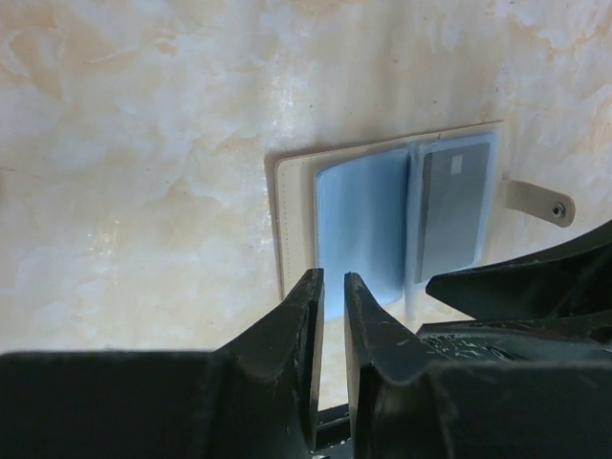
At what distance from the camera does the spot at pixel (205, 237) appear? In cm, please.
20.1 cm
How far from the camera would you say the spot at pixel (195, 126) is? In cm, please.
18.0 cm
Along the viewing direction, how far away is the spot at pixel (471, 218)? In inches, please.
10.6 in
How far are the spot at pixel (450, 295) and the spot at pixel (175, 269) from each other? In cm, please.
14.7 cm
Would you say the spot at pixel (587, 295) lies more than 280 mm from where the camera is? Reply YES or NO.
NO
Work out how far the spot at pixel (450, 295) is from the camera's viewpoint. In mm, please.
227 mm
